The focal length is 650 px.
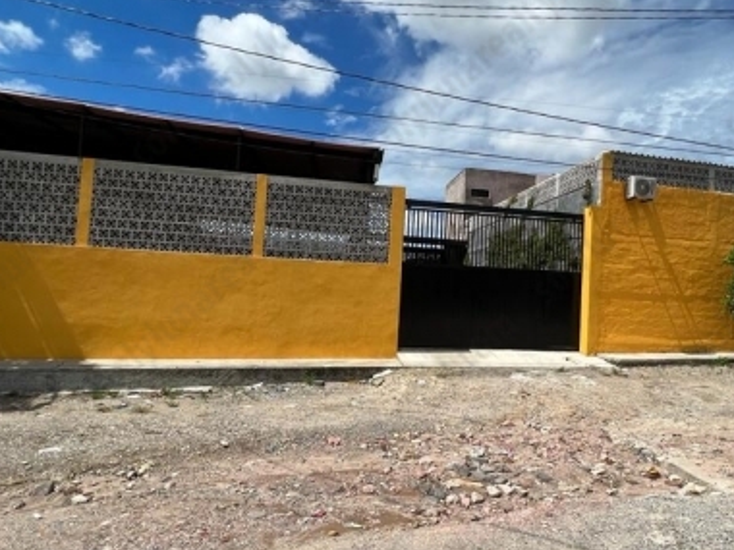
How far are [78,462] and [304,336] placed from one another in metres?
3.70

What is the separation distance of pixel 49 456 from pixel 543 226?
7.08 metres

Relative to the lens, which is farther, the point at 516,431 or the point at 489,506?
the point at 516,431

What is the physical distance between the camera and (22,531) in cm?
374

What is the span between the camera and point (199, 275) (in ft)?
26.7

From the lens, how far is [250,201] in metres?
8.29

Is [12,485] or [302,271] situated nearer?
[12,485]

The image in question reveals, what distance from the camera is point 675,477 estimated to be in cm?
447

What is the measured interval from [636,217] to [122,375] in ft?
23.6

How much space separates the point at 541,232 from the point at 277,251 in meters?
4.00

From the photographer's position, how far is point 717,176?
10.0m

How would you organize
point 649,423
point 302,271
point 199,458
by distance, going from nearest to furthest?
point 199,458 → point 649,423 → point 302,271

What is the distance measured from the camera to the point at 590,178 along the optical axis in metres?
9.66

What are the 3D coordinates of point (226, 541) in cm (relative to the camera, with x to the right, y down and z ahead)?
(-72, 139, 354)

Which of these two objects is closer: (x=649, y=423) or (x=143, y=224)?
(x=649, y=423)

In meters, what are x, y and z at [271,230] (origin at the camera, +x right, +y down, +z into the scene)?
(-1.16, -0.56, 8.33)

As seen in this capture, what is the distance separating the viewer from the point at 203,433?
5627 millimetres

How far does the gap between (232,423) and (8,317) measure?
3.47m

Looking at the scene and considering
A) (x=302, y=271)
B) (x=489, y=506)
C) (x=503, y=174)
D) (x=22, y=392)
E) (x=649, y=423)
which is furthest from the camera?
(x=503, y=174)

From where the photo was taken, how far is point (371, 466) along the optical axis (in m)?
4.78

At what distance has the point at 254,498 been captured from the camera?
4149mm

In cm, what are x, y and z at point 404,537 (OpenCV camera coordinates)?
(21, 142, 353)

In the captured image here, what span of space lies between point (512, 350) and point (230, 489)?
608 cm
